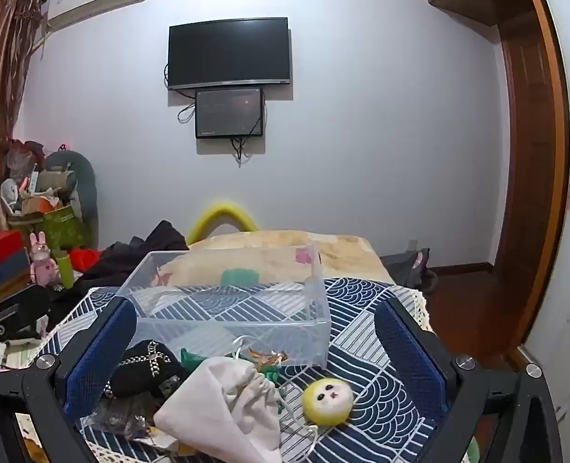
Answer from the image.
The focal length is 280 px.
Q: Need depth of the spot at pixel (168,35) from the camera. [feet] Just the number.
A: 5
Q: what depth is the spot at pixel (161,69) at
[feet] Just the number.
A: 5
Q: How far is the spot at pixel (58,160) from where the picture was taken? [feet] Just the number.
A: 5
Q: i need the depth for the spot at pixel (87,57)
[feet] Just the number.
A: 4
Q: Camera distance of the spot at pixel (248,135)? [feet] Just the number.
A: 5
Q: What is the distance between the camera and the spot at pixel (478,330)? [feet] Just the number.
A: 4
